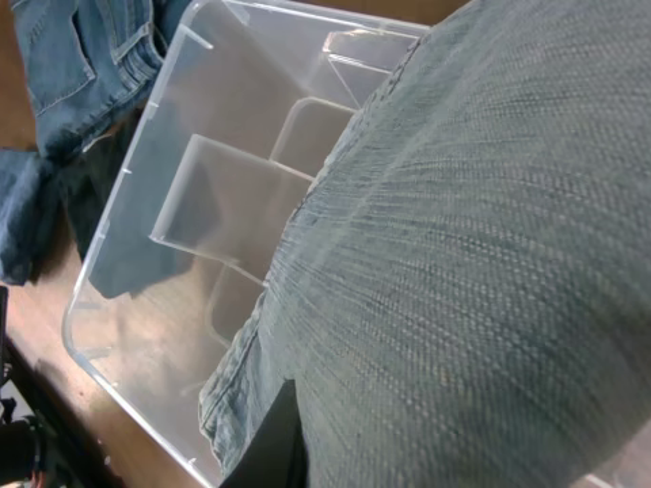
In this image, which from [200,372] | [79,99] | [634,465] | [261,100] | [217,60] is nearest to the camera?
[634,465]

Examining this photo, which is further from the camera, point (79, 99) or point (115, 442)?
point (79, 99)

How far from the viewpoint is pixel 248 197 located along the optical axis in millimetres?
422

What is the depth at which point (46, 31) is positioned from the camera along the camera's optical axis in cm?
55.7

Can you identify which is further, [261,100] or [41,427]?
[41,427]

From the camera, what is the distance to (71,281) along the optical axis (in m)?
0.534

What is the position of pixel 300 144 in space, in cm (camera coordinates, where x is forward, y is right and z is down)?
(40.6, -2.3, -9.2)

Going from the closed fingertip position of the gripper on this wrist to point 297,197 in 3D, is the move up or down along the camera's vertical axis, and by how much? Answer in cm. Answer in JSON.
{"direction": "up", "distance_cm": 7.7}

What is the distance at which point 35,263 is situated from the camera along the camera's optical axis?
1.866ft

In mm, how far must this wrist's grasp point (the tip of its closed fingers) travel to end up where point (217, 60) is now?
302

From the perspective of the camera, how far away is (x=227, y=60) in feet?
1.097

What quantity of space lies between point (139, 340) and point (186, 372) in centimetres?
7.5

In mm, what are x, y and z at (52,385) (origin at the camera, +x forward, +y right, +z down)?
(526, -330, 171)

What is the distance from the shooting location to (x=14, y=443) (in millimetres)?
448

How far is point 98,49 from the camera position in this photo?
50.8 cm

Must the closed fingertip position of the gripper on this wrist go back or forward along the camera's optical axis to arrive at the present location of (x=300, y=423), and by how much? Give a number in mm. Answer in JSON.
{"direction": "back", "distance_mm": 17}

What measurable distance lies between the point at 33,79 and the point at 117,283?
0.405 metres

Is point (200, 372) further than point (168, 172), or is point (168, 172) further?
point (200, 372)

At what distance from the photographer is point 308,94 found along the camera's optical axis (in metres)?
0.401

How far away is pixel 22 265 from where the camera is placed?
1.793 feet

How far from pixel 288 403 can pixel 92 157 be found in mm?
481

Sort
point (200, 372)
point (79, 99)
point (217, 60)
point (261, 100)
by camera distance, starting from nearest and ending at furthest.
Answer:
point (217, 60)
point (261, 100)
point (200, 372)
point (79, 99)

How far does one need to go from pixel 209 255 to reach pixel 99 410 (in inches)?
9.19

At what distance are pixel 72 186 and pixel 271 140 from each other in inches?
9.81

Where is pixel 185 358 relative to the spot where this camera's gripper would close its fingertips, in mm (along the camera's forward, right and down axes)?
(344, -140, 80)

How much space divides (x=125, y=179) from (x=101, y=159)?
0.185 metres

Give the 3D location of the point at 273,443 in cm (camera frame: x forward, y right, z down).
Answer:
(6.7, -0.8, 3.1)
